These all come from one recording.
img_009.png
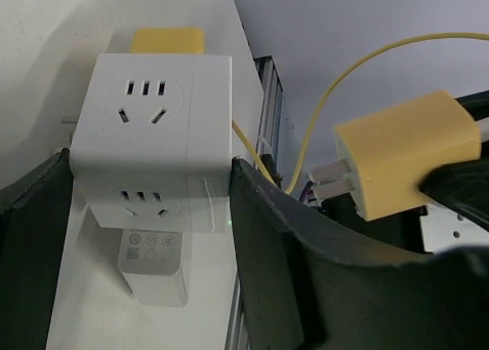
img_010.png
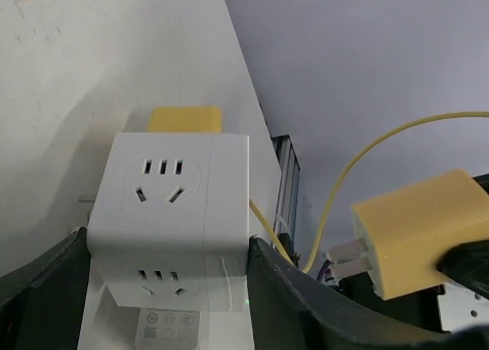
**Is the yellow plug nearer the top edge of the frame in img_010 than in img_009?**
No

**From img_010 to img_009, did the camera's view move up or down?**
Down

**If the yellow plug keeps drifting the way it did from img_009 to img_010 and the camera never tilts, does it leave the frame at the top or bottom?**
Bottom

